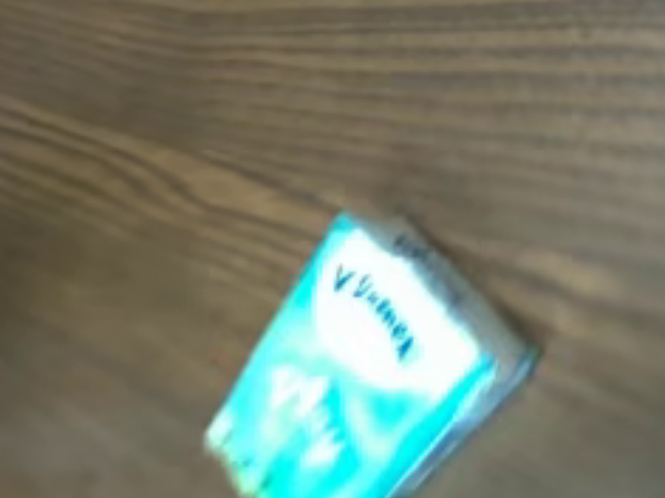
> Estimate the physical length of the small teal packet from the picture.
Around 8 centimeters
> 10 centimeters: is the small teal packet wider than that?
No
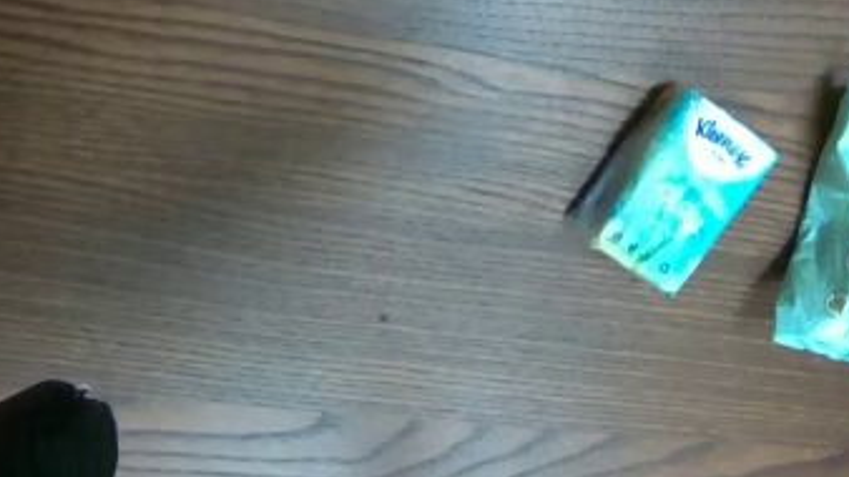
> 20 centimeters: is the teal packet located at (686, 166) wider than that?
No
